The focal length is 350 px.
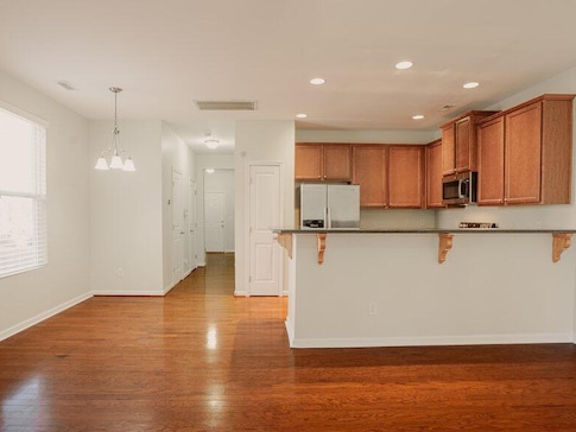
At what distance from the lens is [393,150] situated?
6090 mm

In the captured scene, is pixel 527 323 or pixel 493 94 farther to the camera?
pixel 493 94

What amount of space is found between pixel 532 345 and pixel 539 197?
1465 mm

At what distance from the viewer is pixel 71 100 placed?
438 centimetres

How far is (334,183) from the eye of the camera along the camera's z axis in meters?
6.14

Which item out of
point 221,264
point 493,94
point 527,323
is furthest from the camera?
point 221,264

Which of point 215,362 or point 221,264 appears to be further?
point 221,264

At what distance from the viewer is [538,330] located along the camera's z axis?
3625 mm

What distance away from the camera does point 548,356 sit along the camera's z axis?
326cm

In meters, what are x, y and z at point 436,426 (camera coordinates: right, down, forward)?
(0.88, 1.25, 2.10)

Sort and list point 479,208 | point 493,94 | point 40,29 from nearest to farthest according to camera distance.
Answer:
point 40,29
point 493,94
point 479,208

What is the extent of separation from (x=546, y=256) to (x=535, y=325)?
692 millimetres

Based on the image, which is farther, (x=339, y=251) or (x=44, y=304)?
(x=44, y=304)

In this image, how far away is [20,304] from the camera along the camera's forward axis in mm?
3666

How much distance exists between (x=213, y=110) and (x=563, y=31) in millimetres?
3744

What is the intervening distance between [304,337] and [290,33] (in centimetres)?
266

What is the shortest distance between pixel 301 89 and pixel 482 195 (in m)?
2.61

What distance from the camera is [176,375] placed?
8.75 feet

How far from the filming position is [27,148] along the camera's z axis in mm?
3947

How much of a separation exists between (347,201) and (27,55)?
4300 millimetres

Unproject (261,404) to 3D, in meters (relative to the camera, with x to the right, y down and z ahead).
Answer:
(-0.18, 1.25, 2.28)

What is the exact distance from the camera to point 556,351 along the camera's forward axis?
3.38 m

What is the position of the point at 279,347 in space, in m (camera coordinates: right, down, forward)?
(-0.09, 1.26, 3.33)
